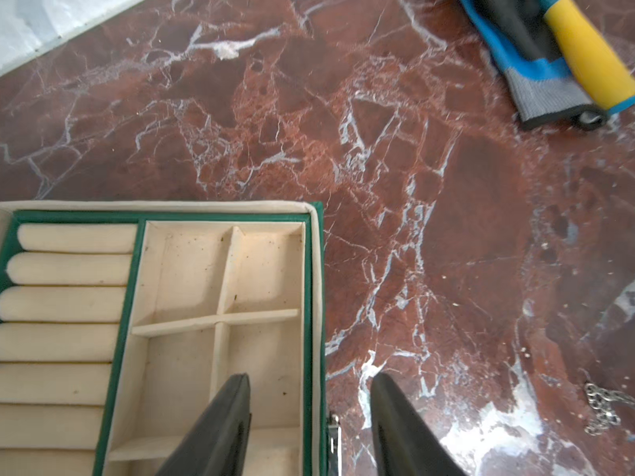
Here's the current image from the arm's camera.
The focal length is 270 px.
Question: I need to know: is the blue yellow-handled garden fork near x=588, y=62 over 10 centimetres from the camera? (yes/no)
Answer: yes

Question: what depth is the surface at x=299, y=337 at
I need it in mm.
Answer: ~128 millimetres

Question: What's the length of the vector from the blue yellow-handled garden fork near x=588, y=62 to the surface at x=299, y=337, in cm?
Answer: ~31 centimetres

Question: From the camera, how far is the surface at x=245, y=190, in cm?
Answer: ~21 centimetres

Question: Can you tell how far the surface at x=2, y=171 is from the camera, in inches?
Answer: ~8 inches

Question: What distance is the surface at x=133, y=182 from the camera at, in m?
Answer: ~0.20 metres

